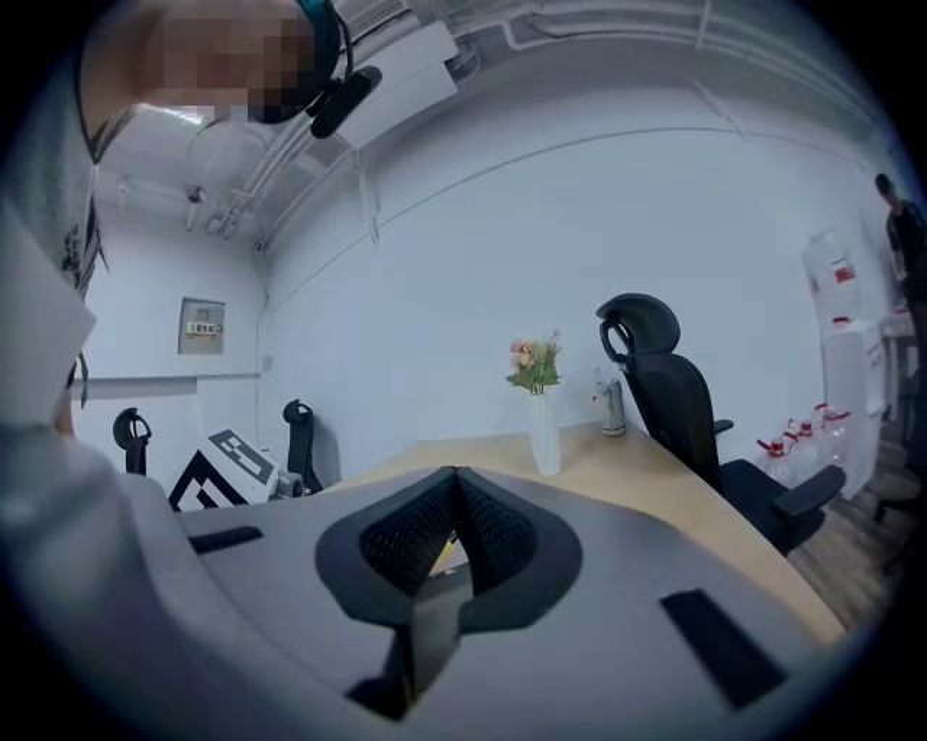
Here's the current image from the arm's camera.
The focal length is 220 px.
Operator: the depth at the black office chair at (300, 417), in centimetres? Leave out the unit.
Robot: 129.5
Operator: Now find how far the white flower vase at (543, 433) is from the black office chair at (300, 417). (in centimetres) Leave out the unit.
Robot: 155.4
